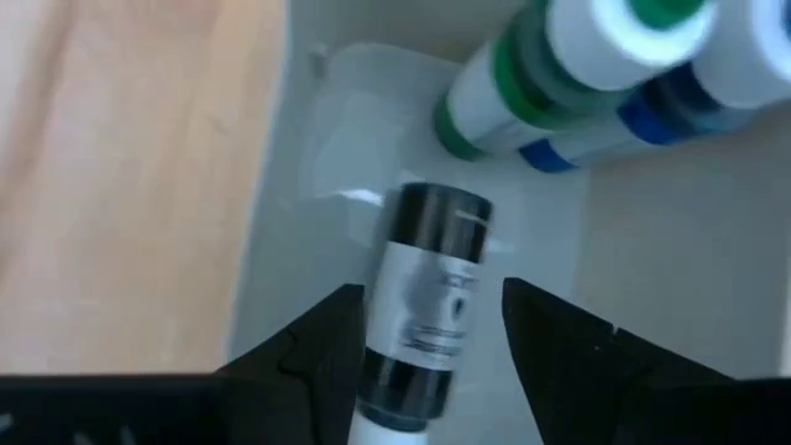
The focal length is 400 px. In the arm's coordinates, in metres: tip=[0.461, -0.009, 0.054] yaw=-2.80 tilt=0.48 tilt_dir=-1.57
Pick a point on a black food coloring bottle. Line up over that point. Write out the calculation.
Black food coloring bottle: pixel (431, 303)
Going straight down, the gripper lands at: (424, 289)
Error right in the image ≈ 0.003 m
Error up in the image ≈ -0.004 m
Image right, in the arm's axes = (cos(yaw), sin(yaw)) = (cos(-2.80), sin(-2.80)) = (-0.942, -0.335)
Image up, in the arm's axes = (-sin(yaw), cos(yaw)) = (0.335, -0.942)
Move = error right × image right + error up × image up = 0.003 × (-0.942, -0.335) + (-0.004) × (0.335, -0.942) = (-0.004, 0.003) m
New position = tip + move = (0.461, -0.009) + (-0.004, 0.003) = (0.457, -0.006) m
Distance to move = √((-0.004)² + 0.003²) = 0.005 m
Lined up to begin with (within 0.02 m)? 0.005 < 0.02, so yes
